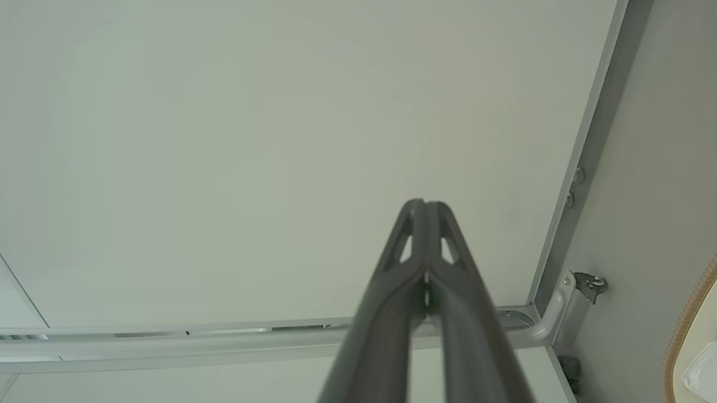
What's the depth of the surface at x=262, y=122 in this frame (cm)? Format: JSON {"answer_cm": 71.4}
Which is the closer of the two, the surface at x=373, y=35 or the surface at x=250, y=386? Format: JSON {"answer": "surface at x=373, y=35"}
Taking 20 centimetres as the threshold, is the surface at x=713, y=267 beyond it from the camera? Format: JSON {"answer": true}
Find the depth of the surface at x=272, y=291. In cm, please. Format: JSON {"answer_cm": 94.7}
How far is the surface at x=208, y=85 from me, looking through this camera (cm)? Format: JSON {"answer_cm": 67.4}
